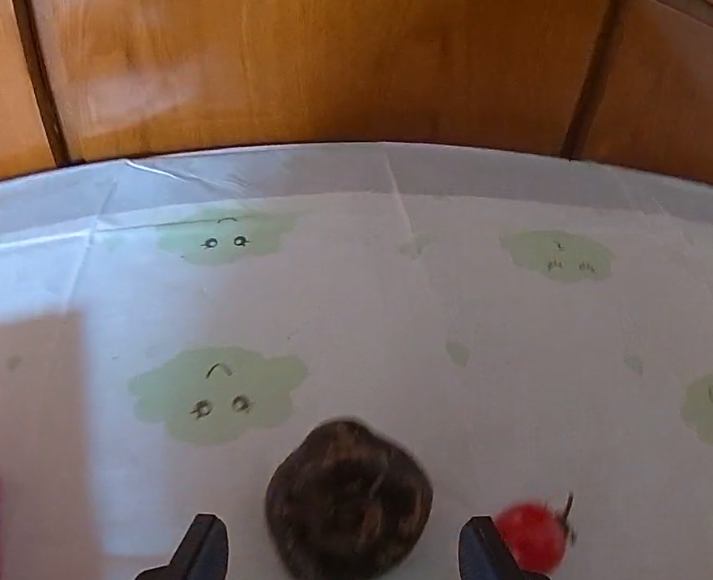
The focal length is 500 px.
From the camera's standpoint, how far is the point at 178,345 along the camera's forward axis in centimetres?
19.2

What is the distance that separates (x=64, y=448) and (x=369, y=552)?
117mm

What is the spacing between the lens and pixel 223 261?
0.23m

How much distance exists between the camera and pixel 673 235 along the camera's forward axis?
0.978ft

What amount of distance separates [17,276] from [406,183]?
22.0cm

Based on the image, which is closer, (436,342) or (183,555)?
(183,555)

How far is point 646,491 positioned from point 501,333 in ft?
0.30

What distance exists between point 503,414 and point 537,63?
0.26m

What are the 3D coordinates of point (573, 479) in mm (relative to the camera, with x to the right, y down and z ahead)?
(82, 67, 163)

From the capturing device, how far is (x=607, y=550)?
0.470ft

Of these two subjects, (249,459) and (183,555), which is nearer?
(183,555)

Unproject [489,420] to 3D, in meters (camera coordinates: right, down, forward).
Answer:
(0.051, 0.048, 0.180)

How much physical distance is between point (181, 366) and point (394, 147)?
204 mm

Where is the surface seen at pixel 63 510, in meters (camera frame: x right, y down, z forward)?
(-0.101, 0.070, 0.136)

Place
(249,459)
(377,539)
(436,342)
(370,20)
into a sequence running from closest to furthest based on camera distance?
(377,539) → (249,459) → (436,342) → (370,20)

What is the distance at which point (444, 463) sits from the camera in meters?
0.17

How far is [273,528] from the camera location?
124 millimetres

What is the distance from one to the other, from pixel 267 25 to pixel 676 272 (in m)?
0.29

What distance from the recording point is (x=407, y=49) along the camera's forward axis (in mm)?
303

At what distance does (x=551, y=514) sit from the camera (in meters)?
0.13

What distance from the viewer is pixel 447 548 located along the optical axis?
14.2 cm

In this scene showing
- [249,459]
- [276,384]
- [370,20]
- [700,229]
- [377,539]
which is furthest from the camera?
[700,229]
